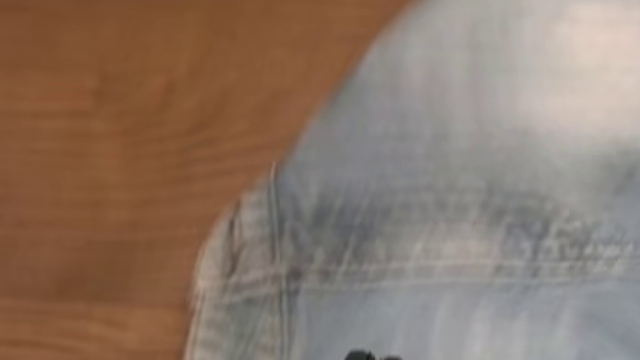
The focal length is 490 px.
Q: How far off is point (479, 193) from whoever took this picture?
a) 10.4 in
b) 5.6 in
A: a
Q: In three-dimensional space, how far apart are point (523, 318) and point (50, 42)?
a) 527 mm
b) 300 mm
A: b
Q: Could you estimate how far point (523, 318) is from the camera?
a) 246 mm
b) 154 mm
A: a
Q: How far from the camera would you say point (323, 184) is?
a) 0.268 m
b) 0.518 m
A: a
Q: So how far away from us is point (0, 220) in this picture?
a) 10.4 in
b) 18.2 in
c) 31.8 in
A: a
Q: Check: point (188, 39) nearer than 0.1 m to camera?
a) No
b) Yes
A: a
